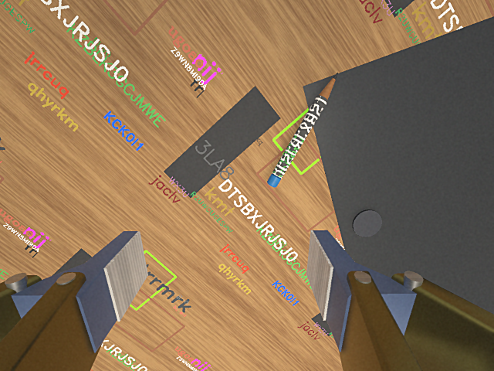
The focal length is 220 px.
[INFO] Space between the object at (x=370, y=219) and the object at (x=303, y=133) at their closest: 6.9 centimetres
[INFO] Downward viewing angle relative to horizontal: 75°
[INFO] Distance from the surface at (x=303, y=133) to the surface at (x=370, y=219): 9.0 centimetres
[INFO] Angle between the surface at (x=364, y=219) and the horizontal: 0°
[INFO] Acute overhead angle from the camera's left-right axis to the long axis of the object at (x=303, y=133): 61°
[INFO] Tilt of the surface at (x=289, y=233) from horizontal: 0°
